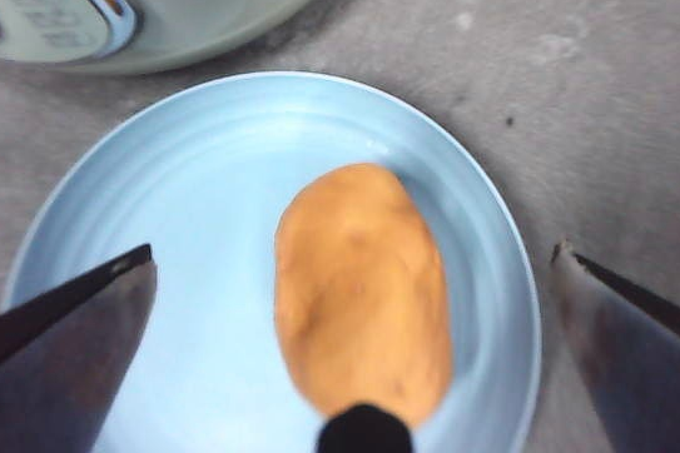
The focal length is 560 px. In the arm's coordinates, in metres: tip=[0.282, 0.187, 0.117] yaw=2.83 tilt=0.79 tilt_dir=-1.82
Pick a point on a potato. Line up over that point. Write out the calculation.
Potato: at (363, 292)
Going straight down, the gripper lands at: (361, 292)
Error right in the image: about 0.001 m
Error up in the image: about 0.000 m
Image right, in the arm's axes = (cos(yaw), sin(yaw)) = (cos(2.83), sin(2.83)) = (-0.952, 0.307)
Image up, in the arm's axes = (-sin(yaw), cos(yaw)) = (-0.307, -0.952)
Move = error right * image right + error up * image up = 0.001 * (-0.952, 0.307) + 0.000 * (-0.307, -0.952) = (-0.001, 0.000) m
Goal = tip + move = (0.282, 0.187) + (-0.001, 0.000) = (0.281, 0.187) m
Distance to move = sqrt((-0.001)^2 + 0.000^2) = 0.001 m
Lined up already (within 0.02 m)? 0.001 < 0.02, so yes
